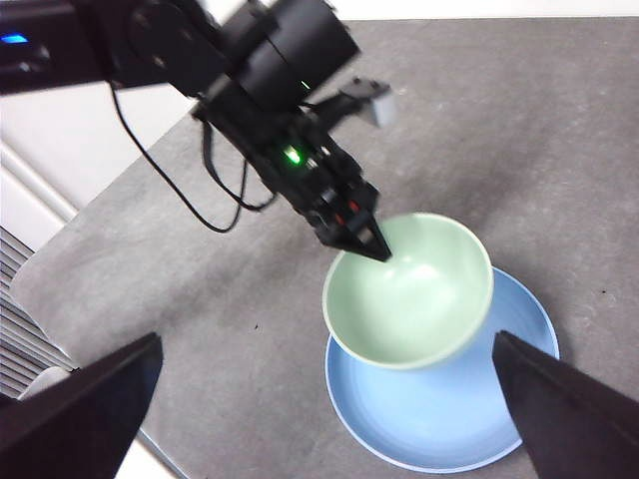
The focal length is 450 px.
Sideways and up-down adjustment to point the claw at the plate at pixel (437,418)? Report lengths in cm. Return JSON. Use signs: + is right and down.
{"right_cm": 9.2, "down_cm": 20.5}
If the gripper moves 30 centimeters in the direction it points, is it still short of the plate at pixel (437,418), or not? Return JSON.
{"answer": false}
Along the line the hand is pointing, how far ahead of the fingertips does the green bowl at pixel (400,313) lie? Report lengths in cm. Return JSON.
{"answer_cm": 23.1}
Operator question: is the green bowl at pixel (400,313) to the gripper's left in this view? Return JSON.
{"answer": false}
